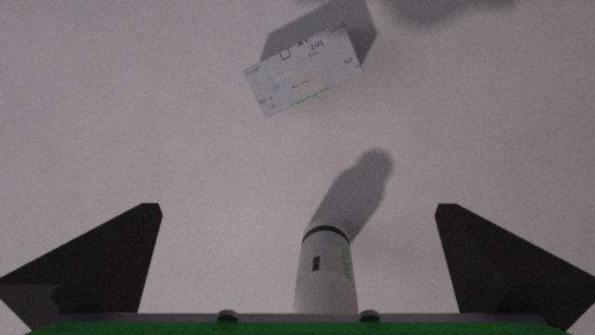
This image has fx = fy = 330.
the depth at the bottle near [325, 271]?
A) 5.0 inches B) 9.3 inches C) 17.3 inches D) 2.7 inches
B

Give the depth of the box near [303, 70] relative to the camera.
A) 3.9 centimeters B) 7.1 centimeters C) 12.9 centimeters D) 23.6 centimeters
D

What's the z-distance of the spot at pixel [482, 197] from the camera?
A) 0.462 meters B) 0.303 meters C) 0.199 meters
B

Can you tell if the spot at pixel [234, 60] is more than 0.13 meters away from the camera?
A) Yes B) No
A

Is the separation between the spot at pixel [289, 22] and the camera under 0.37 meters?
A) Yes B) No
A

